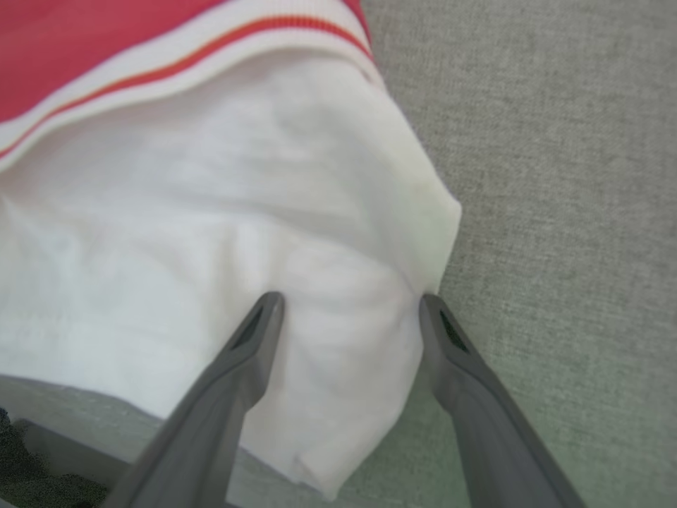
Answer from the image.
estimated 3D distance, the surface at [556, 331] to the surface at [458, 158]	5.1 cm
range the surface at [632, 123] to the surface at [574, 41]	3.0 cm
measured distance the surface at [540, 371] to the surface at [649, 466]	3.6 cm
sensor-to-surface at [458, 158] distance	9.4 cm
